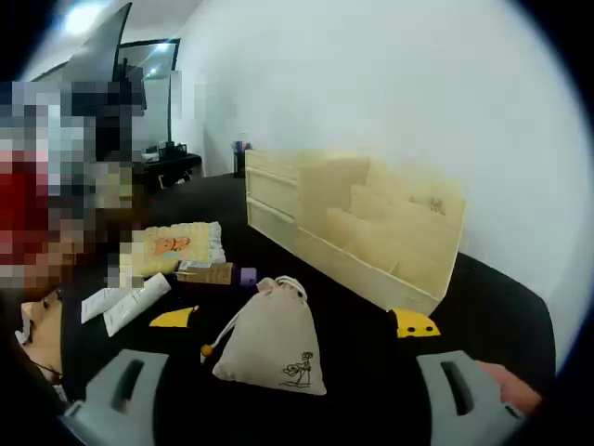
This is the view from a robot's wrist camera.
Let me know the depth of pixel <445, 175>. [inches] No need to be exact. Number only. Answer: 13
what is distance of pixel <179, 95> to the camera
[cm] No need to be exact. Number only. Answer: 136
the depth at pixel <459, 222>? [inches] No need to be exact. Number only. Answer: 9
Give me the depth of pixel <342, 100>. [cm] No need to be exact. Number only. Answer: 44
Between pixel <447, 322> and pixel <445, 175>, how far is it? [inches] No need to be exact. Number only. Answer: 12
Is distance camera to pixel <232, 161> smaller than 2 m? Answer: Yep
